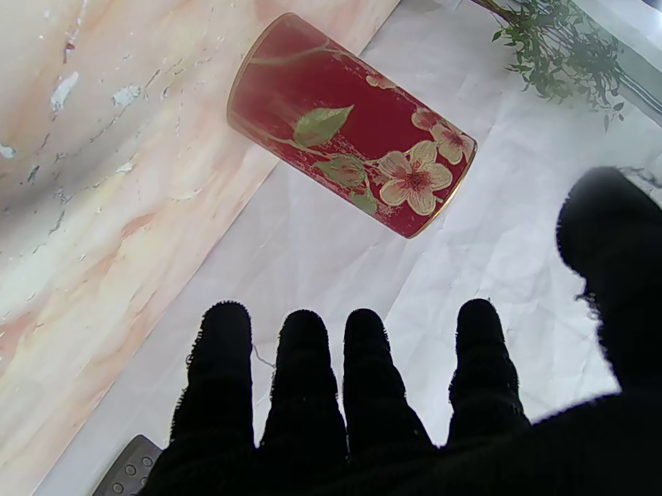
What distance is the point at (210, 170) from the camera at? Report lengths in millimeters.
=> 328 millimeters
Length of the straight line joining the point at (210, 170) and the point at (568, 308)? Report lengths in millimeters.
=> 534 millimeters
Distance of the point at (611, 91) from the lens? Report lengths in millimeters.
=> 731 millimeters
More than 370 millimeters between the camera and the point at (594, 100)?
=> yes
Length of the straight line joining the point at (594, 100) and the point at (119, 215)? Report lengths in millimeters.
=> 863 millimeters
